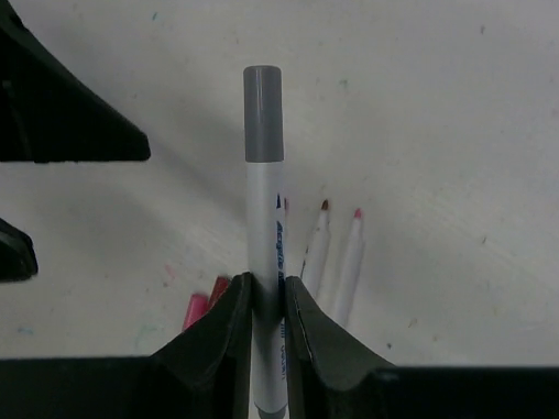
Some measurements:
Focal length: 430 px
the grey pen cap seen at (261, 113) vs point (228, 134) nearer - the grey pen cap seen at (261, 113)
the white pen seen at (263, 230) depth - 13.7 centimetres
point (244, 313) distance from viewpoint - 11.3 centimetres
